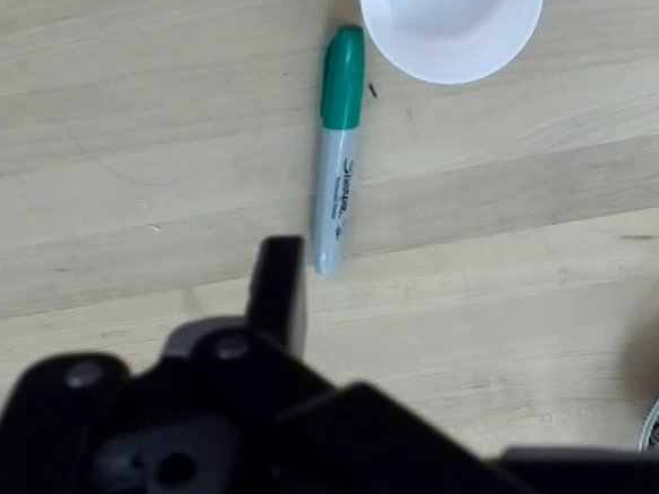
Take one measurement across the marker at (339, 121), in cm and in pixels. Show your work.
Actual span ≈ 13.5 cm
Edge pixels: (326, 274), (348, 26)
Span in the image = √((348 - 326)² + (274 - 26)²) = 249 px
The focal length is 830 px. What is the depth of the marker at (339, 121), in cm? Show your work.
Depth = focal length · actual span / span in the image = 830 · 13.5 / 249 = 45.0 cm
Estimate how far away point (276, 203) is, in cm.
45.4
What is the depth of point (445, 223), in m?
0.46
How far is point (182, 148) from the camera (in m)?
0.44
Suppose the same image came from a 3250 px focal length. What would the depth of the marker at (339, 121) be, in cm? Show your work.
Depth = focal length · actual span / span in the image = 3250 · 13.5 / 249 = 176.2 cm
